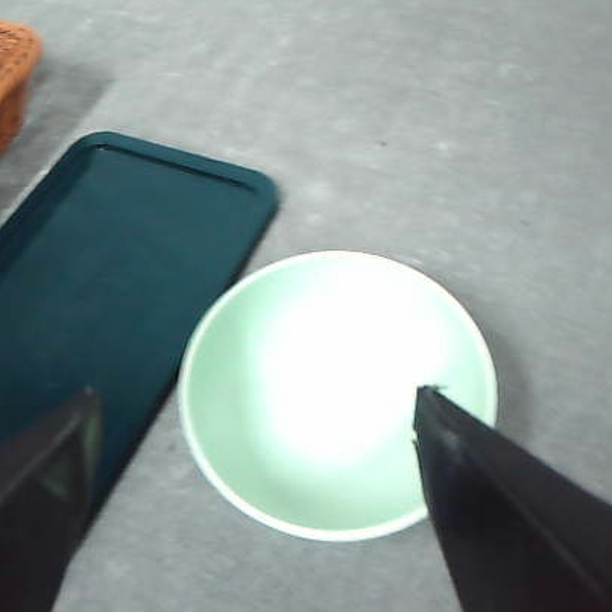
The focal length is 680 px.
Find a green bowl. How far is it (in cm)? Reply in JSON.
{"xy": [307, 362], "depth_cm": 37.1}
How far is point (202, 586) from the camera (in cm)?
30.9
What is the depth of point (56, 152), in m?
0.496
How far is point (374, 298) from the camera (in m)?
0.358
